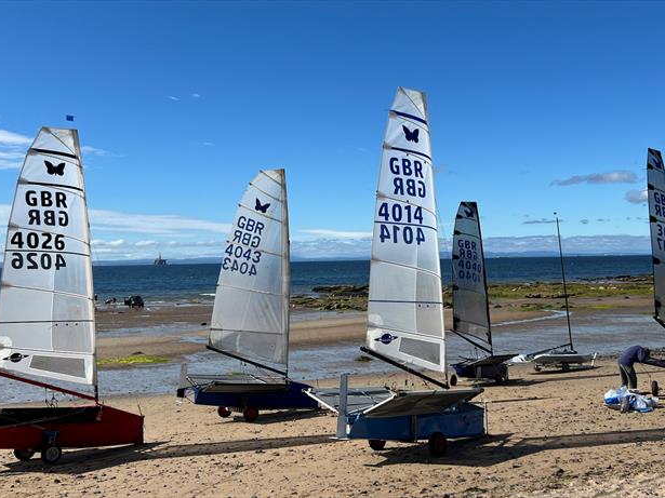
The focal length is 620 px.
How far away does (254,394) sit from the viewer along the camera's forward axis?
16.3 meters

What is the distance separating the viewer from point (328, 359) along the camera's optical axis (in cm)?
2838

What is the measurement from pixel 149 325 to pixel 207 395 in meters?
31.7

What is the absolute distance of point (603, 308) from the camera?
4984cm

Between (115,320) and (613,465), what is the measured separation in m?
46.3

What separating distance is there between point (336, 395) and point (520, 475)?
434 cm

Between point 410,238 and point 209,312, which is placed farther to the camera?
point 209,312

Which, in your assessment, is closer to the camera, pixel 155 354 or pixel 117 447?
pixel 117 447

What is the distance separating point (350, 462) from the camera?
11.3 metres

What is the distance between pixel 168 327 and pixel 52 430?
32.8 meters

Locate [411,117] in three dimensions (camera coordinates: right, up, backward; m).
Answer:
(1.54, 2.57, -12.03)

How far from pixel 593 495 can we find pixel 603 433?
12.9ft

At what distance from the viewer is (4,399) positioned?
20.4 meters

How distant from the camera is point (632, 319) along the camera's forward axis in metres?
41.5

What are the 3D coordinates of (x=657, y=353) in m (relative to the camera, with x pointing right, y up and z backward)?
(13.76, -4.44, -25.54)

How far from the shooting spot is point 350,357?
1131 inches

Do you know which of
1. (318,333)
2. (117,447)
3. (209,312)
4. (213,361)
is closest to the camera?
(117,447)

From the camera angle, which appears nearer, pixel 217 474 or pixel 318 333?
pixel 217 474

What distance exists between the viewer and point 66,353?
13273 mm

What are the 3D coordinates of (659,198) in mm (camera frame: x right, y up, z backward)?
(9451, 1473, -17478)

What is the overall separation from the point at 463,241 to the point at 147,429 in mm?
12930

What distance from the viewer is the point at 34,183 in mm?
12944

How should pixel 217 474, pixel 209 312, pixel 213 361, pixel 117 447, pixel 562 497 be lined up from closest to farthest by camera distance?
1. pixel 562 497
2. pixel 217 474
3. pixel 117 447
4. pixel 213 361
5. pixel 209 312
